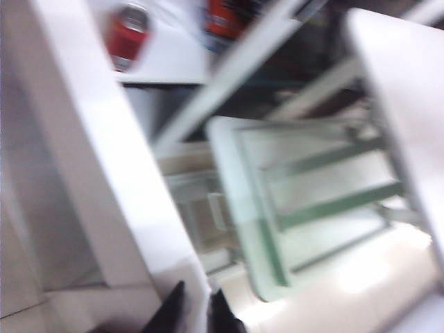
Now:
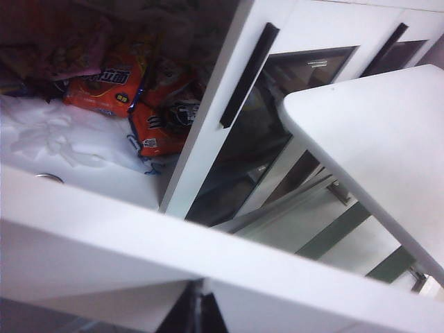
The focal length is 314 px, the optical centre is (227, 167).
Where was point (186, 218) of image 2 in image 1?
[222, 105]
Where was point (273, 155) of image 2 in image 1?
[314, 77]
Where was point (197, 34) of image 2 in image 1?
out of view
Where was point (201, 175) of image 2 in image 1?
[254, 62]
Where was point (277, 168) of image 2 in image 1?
[312, 92]
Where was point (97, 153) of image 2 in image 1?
[173, 12]
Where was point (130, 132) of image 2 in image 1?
[203, 5]
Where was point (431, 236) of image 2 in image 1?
[413, 154]
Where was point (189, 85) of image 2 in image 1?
out of view
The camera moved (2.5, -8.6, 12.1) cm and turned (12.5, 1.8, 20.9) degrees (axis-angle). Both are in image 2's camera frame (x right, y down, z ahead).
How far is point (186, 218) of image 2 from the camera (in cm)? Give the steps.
Match in image 1: (222, 105)
Lens distortion: small
With the camera's turn undone = (222, 105) rotated by (-12.5, -1.8, -20.9) degrees = (203, 180)
Shift in y = 180 - 218 = -38 px
Pixels from centre = 180 - 167 = 13 px
Depth = (focal length * move down - pixels from centre * move ahead) / shift = (314 * (-8.6) - 13 * 12.1) / (-38) = (-2700.4 - 157.3) / (-38) = -2857.7 / (-38) = 75.2 cm
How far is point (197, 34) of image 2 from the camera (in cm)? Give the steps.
Match in image 1: out of view, so can't triangulate
Estimated depth: about 78.1 cm
